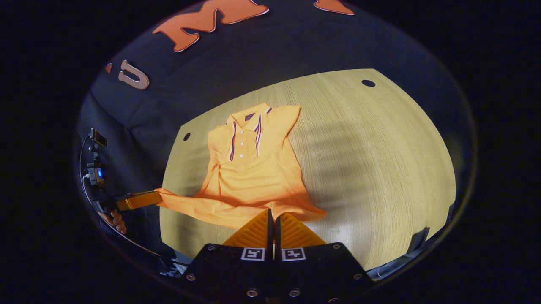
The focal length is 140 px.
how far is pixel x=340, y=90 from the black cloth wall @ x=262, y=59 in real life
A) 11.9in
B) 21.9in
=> A
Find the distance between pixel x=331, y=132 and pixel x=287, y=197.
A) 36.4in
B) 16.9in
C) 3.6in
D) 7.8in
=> D
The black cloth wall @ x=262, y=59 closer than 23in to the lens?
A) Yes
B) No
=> A
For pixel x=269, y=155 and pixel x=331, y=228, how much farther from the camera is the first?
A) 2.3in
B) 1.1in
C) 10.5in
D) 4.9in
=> D
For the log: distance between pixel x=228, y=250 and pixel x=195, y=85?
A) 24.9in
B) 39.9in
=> A
